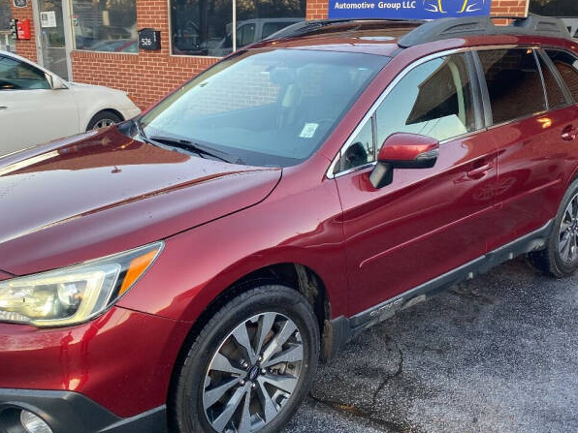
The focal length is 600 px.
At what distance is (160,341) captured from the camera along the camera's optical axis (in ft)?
7.03

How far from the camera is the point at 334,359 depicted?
343 cm

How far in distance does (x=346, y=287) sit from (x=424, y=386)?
81cm

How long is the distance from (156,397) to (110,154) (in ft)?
4.58

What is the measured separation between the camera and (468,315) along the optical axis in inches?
159

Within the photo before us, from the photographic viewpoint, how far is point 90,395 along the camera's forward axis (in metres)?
2.04

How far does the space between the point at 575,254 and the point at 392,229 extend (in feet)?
7.71

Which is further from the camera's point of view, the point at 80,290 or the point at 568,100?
the point at 568,100

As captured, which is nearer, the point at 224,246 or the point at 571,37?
the point at 224,246

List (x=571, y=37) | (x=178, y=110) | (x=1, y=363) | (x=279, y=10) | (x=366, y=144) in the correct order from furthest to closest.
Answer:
(x=279, y=10) > (x=571, y=37) > (x=178, y=110) > (x=366, y=144) > (x=1, y=363)

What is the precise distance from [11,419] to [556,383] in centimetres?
270

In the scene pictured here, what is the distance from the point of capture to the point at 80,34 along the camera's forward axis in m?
11.5

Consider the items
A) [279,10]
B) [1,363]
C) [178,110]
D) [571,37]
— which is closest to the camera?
[1,363]

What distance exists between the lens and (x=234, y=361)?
2460 millimetres

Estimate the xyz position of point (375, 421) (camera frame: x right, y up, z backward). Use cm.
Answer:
(42, -99, -288)

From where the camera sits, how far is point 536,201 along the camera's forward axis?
397cm

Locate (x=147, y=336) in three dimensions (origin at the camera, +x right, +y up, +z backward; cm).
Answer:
(-50, -43, -211)

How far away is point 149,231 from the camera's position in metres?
2.20

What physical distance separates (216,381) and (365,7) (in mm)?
6937

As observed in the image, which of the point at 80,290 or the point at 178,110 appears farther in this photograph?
the point at 178,110

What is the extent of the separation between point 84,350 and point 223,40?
27.3ft

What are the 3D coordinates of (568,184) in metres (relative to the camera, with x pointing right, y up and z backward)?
(1.97, 0.22, -4.27)

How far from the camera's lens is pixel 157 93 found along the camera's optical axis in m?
10.4
